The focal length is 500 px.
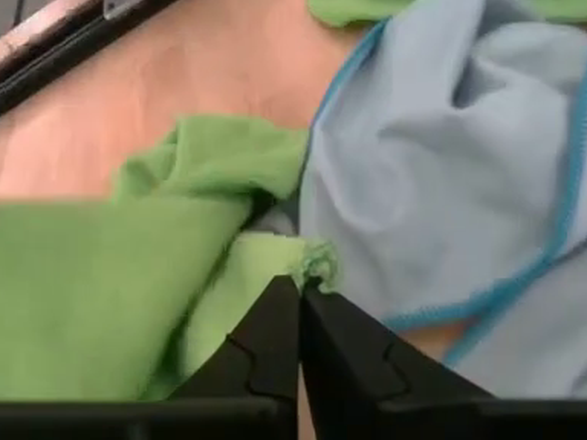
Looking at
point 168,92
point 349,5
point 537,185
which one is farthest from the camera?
point 168,92

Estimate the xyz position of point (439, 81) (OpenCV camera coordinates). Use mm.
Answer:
(62, -60, 218)

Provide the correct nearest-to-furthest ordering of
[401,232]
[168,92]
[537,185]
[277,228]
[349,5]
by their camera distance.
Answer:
[537,185] < [401,232] < [277,228] < [349,5] < [168,92]

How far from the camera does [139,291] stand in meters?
0.193

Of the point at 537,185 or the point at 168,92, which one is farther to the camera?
the point at 168,92

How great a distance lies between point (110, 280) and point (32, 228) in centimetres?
3.6

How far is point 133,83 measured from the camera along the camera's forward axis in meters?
0.431

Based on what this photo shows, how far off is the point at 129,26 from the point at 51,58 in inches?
3.60

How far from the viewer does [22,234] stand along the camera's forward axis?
0.179m

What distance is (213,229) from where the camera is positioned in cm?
22.2

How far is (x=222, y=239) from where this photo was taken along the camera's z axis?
8.75 inches

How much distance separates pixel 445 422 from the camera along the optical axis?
4.4cm

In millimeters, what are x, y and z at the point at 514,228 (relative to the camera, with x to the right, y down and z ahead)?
(86, 3, 201)

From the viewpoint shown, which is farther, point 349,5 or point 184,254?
point 349,5

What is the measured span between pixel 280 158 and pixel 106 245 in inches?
4.35

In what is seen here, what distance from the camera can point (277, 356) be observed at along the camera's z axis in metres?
0.069

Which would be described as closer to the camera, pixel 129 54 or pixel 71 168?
pixel 71 168

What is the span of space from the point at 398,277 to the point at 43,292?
5.85 inches

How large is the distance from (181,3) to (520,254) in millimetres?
395

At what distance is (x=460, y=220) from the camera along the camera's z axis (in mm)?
214

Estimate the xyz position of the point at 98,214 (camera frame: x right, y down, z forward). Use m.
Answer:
(-0.080, -0.002, 0.198)

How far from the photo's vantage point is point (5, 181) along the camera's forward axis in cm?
44.5

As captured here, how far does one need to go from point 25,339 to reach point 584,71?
23.5 centimetres
